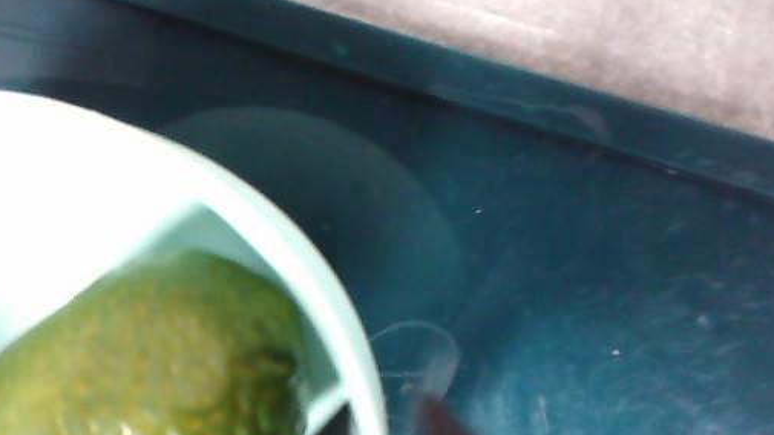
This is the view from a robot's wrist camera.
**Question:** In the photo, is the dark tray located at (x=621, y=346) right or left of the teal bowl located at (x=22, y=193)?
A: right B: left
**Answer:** A

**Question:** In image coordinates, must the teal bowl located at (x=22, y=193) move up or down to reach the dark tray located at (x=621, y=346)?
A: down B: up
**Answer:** A

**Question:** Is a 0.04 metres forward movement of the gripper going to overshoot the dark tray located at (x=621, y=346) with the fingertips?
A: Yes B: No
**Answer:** A

